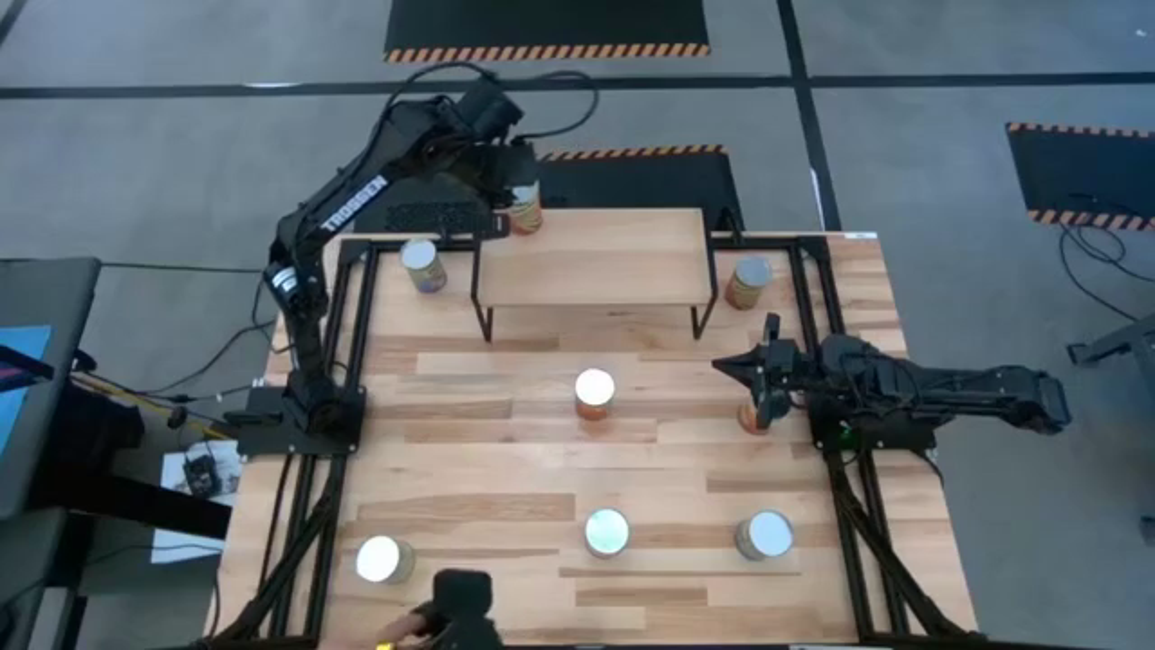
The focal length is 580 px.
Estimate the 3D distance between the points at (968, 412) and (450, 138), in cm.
86.1
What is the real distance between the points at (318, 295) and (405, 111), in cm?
24.7
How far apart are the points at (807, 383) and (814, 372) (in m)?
0.02
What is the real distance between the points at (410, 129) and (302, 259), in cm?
19.8
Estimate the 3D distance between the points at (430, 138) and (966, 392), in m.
0.81
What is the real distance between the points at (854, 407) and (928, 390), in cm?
10.5
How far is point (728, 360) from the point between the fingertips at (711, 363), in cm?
2.7
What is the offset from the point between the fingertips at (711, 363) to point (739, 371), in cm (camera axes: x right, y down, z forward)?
3.6, 1.0, -2.8
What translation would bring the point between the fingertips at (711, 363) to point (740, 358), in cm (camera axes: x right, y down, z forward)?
4.2, -1.0, -1.9
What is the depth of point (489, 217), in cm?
81.2
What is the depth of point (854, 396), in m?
0.91
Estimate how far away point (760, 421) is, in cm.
85.4
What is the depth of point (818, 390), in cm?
87.3
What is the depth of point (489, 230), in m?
0.81
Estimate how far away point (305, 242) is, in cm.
65.9
